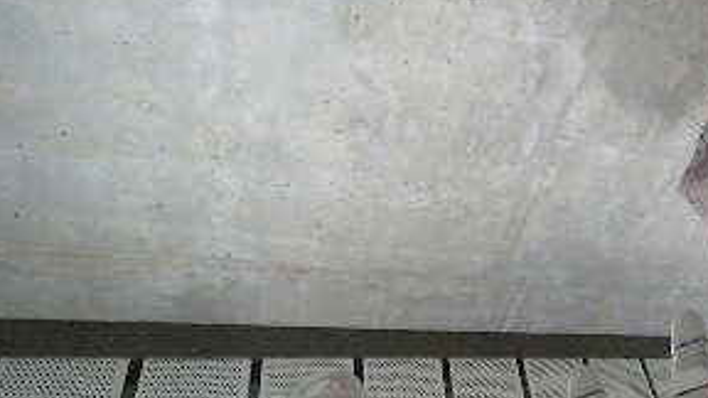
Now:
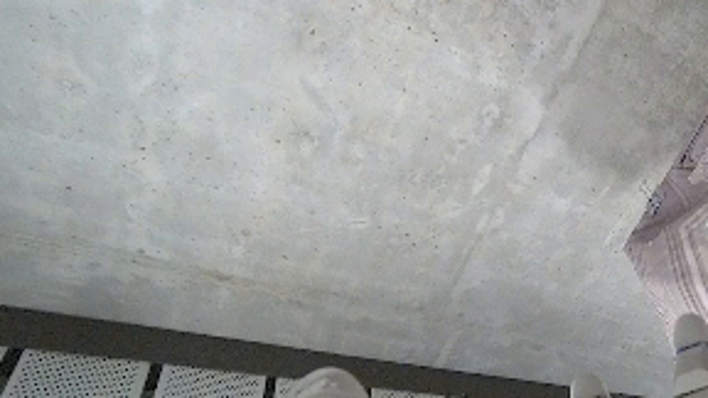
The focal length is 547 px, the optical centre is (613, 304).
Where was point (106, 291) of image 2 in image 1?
[203, 297]
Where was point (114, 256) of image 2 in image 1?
[205, 264]
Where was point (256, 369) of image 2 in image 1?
[344, 353]
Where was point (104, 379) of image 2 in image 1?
[215, 377]
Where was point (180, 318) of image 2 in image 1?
[268, 313]
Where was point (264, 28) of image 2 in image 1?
[312, 20]
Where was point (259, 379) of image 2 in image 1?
[345, 362]
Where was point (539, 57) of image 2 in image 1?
[576, 5]
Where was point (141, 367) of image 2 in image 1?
[244, 363]
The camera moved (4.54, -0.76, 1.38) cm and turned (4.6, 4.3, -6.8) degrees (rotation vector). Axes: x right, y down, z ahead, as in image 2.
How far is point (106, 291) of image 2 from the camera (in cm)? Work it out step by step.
In image 1: (203, 297)
Lens distortion: small
Corrected for the turn = (203, 297) rotated by (-4.6, -4.3, 6.8) degrees = (137, 288)
Parallax in x = 137 − 106 = 31 px
Pixels from centre = 137 − 613 = -476 px
Depth = (focal length × move right − pixels from centre × move ahead) / parallax = (547 × 4.54 − (-476) × 1.38) / 31 = (2483.38 − (-656.88)) / 31 = 3140.26 / 31 = 101.3 cm
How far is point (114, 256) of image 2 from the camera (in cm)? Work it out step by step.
In image 1: (205, 264)
Lens distortion: small
Corrected for the turn = (205, 264) rotated by (-4.6, -4.3, 6.8) degrees = (146, 254)
Parallax in x = 146 − 114 = 32 px
Pixels from centre = 146 − 613 = -467 px
Depth = (focal length × move right − pixels from centre × move ahead) / parallax = (547 × 4.54 − (-467) × 1.38) / 32 = (2483.38 − (-644.46)) / 32 = 3127.84 / 32 = 97.7 cm
